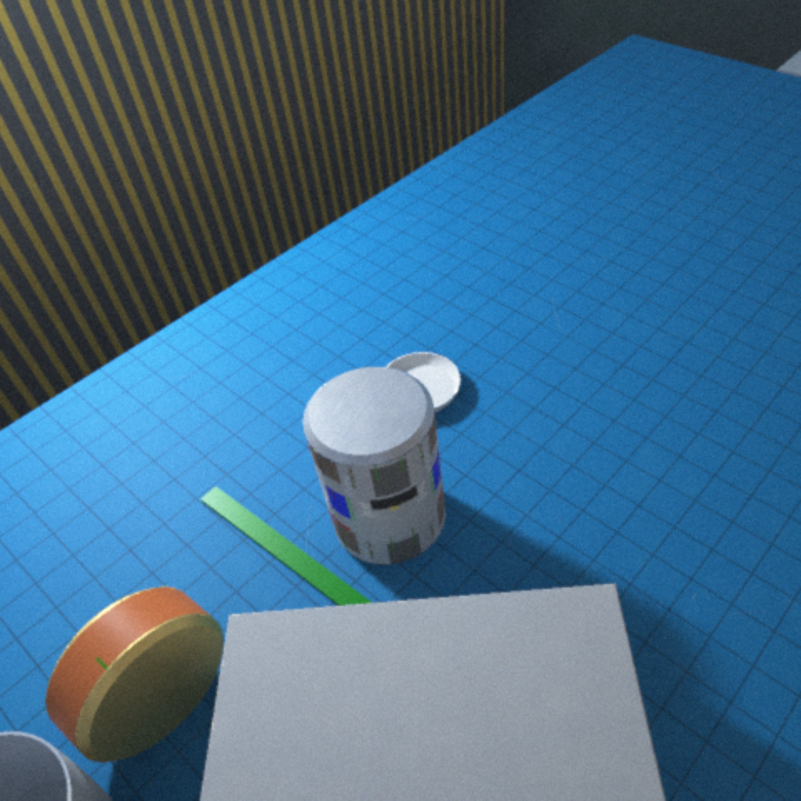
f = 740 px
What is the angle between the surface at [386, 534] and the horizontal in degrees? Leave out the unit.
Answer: 90
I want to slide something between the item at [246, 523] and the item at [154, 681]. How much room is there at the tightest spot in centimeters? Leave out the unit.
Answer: 6.6
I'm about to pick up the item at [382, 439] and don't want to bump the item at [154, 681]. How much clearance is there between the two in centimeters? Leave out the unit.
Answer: 8.8
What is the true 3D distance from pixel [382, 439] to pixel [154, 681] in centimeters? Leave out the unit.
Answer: 16.6
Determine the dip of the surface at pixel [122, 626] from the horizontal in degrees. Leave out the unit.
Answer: 10
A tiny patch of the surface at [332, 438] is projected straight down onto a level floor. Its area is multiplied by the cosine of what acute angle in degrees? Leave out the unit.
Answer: 1
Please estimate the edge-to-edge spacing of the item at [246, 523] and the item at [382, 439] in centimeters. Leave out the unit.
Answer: 1.6
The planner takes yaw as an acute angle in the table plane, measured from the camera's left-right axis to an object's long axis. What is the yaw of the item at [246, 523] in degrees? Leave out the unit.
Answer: 41
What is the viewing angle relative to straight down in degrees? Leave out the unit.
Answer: 43
